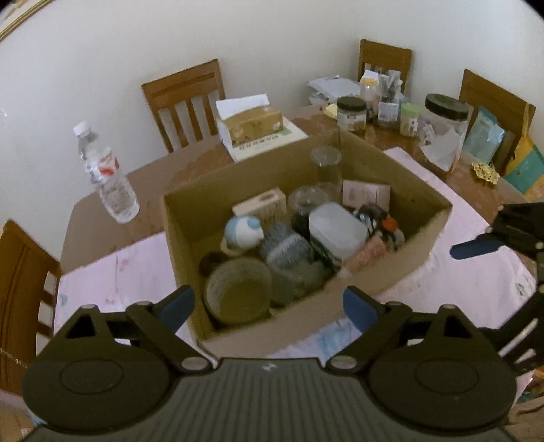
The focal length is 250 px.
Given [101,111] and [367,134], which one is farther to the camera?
[101,111]

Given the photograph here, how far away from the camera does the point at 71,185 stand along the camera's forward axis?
106.9cm

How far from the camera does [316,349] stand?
0.255 metres

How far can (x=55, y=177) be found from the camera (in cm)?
99.0

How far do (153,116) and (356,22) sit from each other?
4.270 feet

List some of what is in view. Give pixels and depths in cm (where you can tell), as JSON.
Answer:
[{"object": "blue-and-white ball", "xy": [241, 231], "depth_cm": 31.4}, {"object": "round woven cup", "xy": [238, 293], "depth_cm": 31.3}, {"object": "tissue box", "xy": [252, 124], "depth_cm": 51.9}, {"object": "cardboard box", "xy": [421, 234], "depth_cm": 21.3}, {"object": "water bottle", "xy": [105, 177]}, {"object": "white tub", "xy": [336, 231], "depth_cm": 26.1}]

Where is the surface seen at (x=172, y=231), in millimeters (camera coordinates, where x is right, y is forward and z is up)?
(-110, 275, -3)

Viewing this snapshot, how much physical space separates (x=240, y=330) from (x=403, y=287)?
221 mm

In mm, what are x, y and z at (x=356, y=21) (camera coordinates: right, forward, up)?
(528, 1083, 1258)

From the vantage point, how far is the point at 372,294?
26.0cm

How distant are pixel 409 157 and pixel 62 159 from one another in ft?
4.854

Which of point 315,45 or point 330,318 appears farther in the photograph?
point 315,45

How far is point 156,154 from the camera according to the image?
47.98 inches

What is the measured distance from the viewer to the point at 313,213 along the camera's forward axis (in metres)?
0.281

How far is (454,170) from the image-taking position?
0.425 metres

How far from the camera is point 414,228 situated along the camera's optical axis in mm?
300

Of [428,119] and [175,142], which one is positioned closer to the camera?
[428,119]

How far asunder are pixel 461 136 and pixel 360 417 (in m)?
0.501
